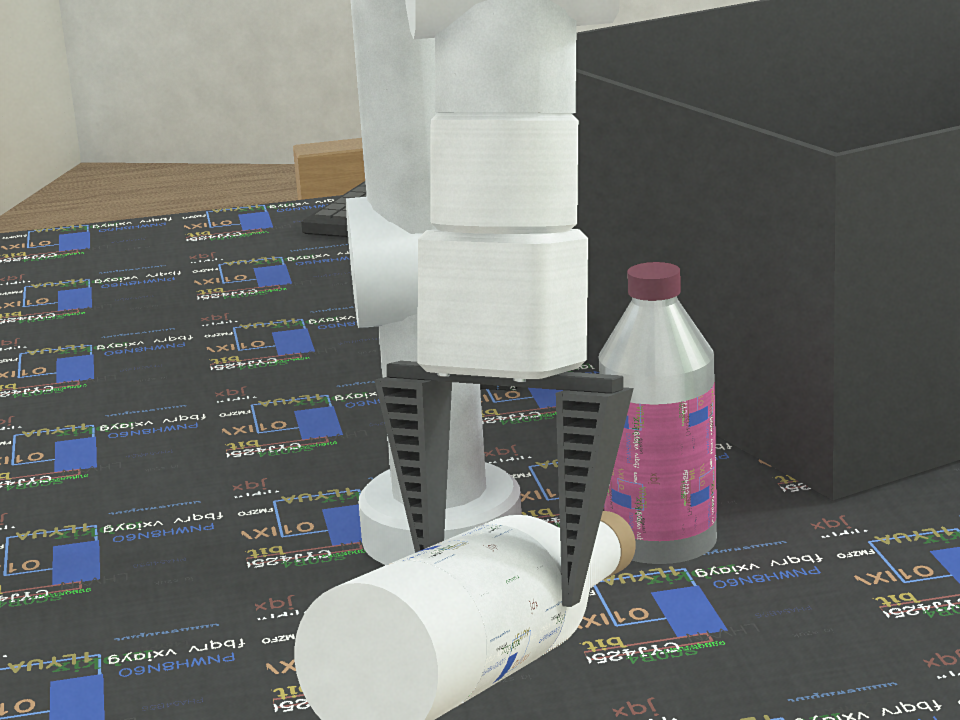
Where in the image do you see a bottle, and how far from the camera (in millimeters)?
[663, 422], 1108 millimeters

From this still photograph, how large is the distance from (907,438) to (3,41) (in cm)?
389.2

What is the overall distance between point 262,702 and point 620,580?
22.8 centimetres

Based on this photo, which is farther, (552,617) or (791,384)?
(791,384)

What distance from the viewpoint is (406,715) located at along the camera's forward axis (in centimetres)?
70.1

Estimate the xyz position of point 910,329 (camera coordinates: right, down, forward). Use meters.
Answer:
(0.264, -0.019, 1.191)

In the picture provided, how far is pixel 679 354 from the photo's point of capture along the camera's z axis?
1.102 meters

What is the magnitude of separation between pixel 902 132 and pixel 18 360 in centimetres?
76.3

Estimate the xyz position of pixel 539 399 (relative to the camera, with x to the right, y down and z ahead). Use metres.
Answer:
(0.043, 0.028, 1.387)

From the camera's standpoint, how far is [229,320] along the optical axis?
158.1cm

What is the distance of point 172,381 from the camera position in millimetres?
1462

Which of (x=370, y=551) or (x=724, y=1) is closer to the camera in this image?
(x=370, y=551)

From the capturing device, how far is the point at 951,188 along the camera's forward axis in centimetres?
117.3

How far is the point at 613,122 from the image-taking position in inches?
52.37

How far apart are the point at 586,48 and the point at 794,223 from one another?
365 millimetres

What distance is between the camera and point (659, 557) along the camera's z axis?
1140 millimetres

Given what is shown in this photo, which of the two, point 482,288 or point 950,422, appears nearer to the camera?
point 482,288

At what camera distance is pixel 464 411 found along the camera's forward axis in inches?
44.62
